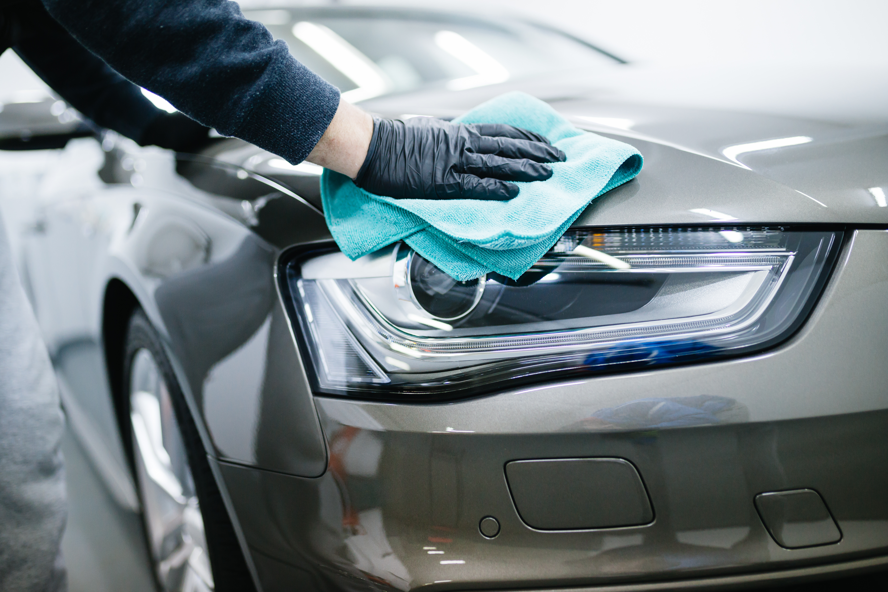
I'm about to grab the knit sweater cuff located at (289,111). How wide is it?
=> Roughly 0.09 m.
How far back from the lens is the black nitrile glove located at (452,160)?
=> Roughly 0.71 m.
Which is the more faraway one, the led light strip located at (542,341) or the car windshield?
=> The car windshield.
Give me the range from the camera to the knit sweater cuff located at (289,111).
=> Roughly 0.66 m.
